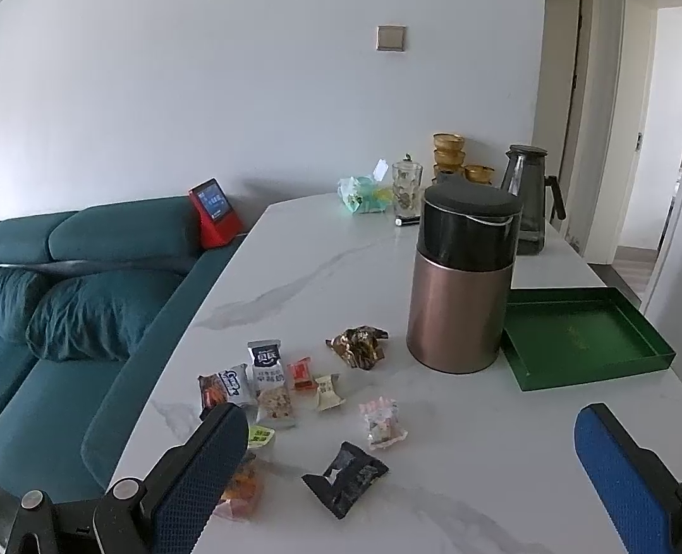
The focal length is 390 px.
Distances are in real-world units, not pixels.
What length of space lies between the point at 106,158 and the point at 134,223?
406 mm

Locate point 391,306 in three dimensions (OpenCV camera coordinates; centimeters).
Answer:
(8.7, 5.0, 67.0)

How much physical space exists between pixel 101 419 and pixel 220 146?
0.957 metres

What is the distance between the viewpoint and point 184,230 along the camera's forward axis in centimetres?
112.9

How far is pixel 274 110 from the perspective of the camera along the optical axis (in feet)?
3.841

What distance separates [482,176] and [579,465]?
0.942 metres

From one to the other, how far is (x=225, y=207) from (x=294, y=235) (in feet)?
1.443

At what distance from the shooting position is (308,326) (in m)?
0.628

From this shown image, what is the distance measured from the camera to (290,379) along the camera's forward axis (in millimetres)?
524

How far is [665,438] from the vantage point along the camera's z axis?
0.352m

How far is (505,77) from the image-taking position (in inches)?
39.86

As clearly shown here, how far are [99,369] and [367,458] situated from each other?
1.061 metres

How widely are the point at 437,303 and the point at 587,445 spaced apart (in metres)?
0.400

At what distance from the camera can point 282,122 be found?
118.7 cm

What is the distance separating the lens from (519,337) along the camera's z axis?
57.0 cm

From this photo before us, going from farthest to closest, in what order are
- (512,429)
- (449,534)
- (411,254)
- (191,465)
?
(411,254) → (512,429) → (449,534) → (191,465)

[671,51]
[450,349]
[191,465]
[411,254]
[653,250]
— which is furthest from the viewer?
[653,250]

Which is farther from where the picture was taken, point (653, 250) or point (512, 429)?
point (653, 250)

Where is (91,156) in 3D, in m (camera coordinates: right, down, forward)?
(-1.048, -0.490, 1.305)

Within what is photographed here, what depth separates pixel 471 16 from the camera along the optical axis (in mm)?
935

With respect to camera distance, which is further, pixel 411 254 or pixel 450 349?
pixel 411 254

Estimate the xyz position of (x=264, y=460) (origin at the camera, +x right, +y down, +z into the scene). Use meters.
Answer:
(-0.095, 0.208, 0.407)

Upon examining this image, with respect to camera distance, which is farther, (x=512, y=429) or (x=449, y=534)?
(x=512, y=429)
